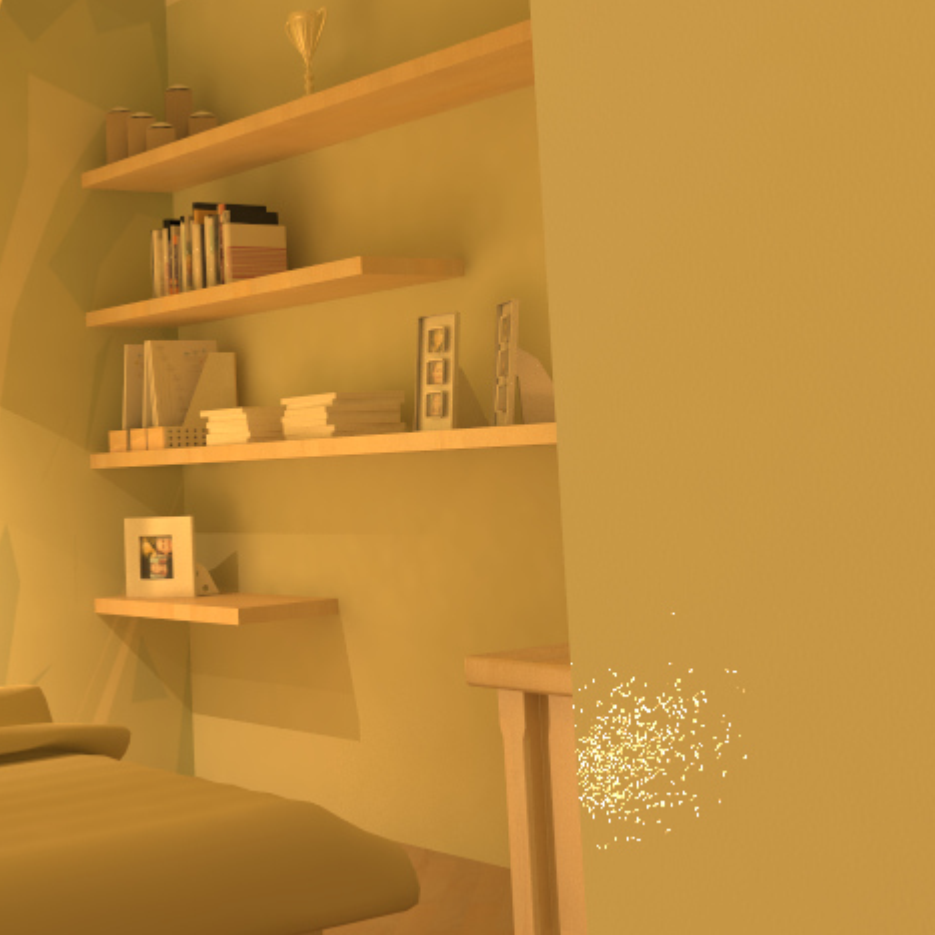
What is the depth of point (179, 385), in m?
4.836
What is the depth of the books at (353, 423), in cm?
426.2
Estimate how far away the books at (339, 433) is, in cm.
426.5
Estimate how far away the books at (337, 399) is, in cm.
427.5
